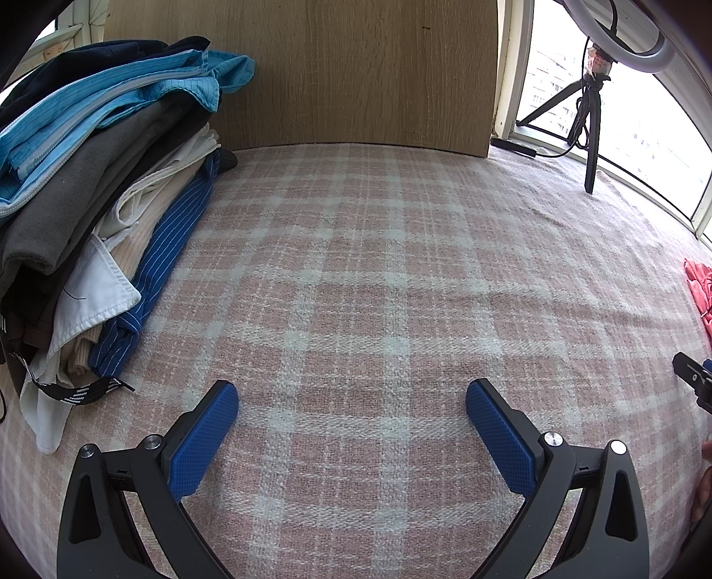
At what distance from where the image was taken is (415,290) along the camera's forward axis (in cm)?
14.6

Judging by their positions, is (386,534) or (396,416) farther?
(396,416)

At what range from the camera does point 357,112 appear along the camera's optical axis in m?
0.247

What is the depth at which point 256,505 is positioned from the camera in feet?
0.269

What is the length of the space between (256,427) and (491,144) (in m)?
0.410

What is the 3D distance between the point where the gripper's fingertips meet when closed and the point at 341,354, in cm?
1.3

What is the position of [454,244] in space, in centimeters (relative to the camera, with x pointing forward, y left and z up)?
(17.0, -6.7, 3.7)

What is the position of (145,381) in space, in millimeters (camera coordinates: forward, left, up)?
(111, 112, -43)

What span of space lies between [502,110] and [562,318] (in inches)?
13.88

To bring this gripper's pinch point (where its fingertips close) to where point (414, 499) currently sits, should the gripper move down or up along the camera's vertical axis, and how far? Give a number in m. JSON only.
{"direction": "down", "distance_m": 0.043}

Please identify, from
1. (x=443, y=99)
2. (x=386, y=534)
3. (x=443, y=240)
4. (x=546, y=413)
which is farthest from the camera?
(x=443, y=99)

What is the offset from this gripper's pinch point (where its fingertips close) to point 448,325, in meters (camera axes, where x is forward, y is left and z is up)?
(0.003, -0.049, 0.023)

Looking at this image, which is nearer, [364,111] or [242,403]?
[242,403]

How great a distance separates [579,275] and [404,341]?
0.157 metres

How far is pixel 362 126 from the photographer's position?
257mm

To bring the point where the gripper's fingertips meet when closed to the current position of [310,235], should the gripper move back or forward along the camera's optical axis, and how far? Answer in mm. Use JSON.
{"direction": "forward", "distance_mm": 44}

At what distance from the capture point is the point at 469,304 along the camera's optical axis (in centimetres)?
14.1

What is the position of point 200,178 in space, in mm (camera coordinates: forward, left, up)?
(197, 136, 109)

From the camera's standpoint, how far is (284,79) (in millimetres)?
219

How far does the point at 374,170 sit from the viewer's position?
0.755ft

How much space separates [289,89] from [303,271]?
0.757 feet

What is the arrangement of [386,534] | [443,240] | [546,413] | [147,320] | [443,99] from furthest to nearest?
[443,99], [443,240], [147,320], [546,413], [386,534]

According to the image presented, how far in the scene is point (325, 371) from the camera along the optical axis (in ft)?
0.392

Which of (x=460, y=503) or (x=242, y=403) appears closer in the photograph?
(x=460, y=503)

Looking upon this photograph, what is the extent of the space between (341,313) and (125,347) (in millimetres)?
124

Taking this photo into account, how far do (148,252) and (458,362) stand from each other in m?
0.191

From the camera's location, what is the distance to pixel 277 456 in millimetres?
96
